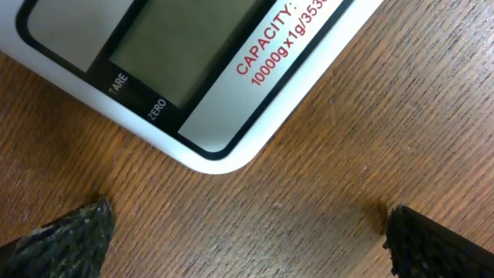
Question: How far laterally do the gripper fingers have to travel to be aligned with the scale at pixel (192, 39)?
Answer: 0.5 in to the left

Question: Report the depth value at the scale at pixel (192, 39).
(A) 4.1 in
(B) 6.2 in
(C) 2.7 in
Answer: C

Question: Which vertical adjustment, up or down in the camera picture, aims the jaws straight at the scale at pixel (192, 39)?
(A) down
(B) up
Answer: B

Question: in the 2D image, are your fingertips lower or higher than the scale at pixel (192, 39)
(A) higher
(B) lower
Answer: B

